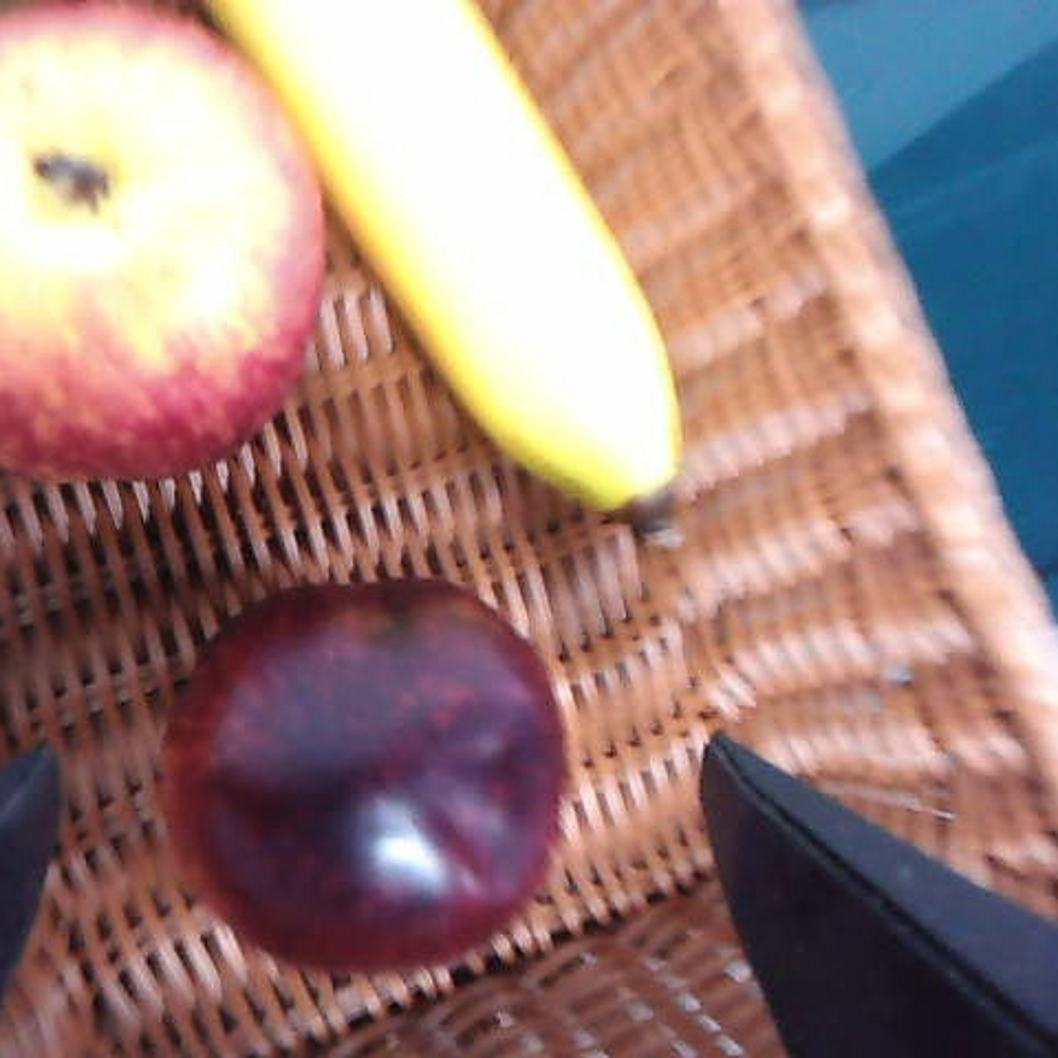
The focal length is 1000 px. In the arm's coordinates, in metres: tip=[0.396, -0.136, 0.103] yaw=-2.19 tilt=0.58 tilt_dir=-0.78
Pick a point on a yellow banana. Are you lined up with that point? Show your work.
Yellow banana: pixel (457, 245)
Going straight down, the gripper lands at: (386, 769)
Offset right in the picture ≈ 0.014 m
Offset up in the picture ≈ 0.086 m
Picture right, in the arm's axes = (cos(yaw), sin(yaw)) = (cos(-2.19), sin(-2.19)) = (-0.580, -0.814)
Picture up, in the arm's axes = (-sin(yaw), cos(yaw)) = (0.814, -0.580)
Move = offset right × picture right + offset up × picture up = 0.014 × (-0.580, -0.814) + 0.086 × (0.814, -0.580) = (0.062, -0.061) m
Target = tip + move = (0.396, -0.136) + (0.062, -0.061) = (0.458, -0.197) m
Distance to move = √(0.062² + (-0.061)²) = 0.087 m
Lined up (within 0.02 m)? 0.087 ≥ 0.02, so no
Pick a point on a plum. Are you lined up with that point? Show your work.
Plum: pixel (369, 772)
Going straight down, the gripper lands at: (386, 769)
Offset right in the picture ≈ -0.002 m
Offset up in the picture ≈ 0.000 m
Picture right, in the arm's axes = (cos(yaw), sin(yaw)) = (cos(-2.19), sin(-2.19)) = (-0.580, -0.814)
Picture up, in the arm's axes = (-sin(yaw), cos(yaw)) = (0.814, -0.580)
Move = offset right × picture right + offset up × picture up = -0.002 × (-0.580, -0.814) + 0.000 × (0.814, -0.580) = (0.001, 0.002) m
Target = tip + move = (0.396, -0.136) + (0.001, 0.002) = (0.397, -0.134) m
Distance to move = √(0.001² + 0.002²) = 0.002 m
Lined up (within 0.02 m)? 0.002 < 0.02, so yes
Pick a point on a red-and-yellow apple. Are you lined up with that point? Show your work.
Red-and-yellow apple: pixel (84, 232)
Going straight down, the gripper lands at: (386, 769)
Offset right in the picture ≈ -0.041 m
Offset up in the picture ≈ 0.069 m
Picture right, in the arm's axes = (cos(yaw), sin(yaw)) = (cos(-2.19), sin(-2.19)) = (-0.580, -0.814)
Picture up, in the arm's axes = (-sin(yaw), cos(yaw)) = (0.814, -0.580)
Move = offset right × picture right + offset up × picture up = -0.041 × (-0.580, -0.814) + 0.069 × (0.814, -0.580) = (0.080, -0.007) m
Target = tip + move = (0.396, -0.136) + (0.080, -0.007) = (0.476, -0.143) m
Distance to move = √(0.080² + (-0.007)²) = 0.080 m
Lined up (within 0.02 m)? 0.080 ≥ 0.02, so no
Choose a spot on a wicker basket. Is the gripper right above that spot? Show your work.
Wicker basket: pixel (900, 552)
Going straight down, the gripper lands at: (386, 769)
Offset right in the picture ≈ 0.084 m
Offset up in the picture ≈ 0.033 m
Picture right, in the arm's axes = (cos(yaw), sin(yaw)) = (cos(-2.19), sin(-2.19)) = (-0.580, -0.814)
Picture up, in the arm's axes = (-sin(yaw), cos(yaw)) = (0.814, -0.580)
Move = offset right × picture right + offset up × picture up = 0.084 × (-0.580, -0.814) + 0.033 × (0.814, -0.580) = (-0.022, -0.088) m
Target = tip + move = (0.396, -0.136) + (-0.022, -0.088) = (0.374, -0.224) m
Distance to move = √((-0.022)² + (-0.088)²) = 0.091 m
Lined up (within 0.02 m)? 0.091 ≥ 0.02, so no
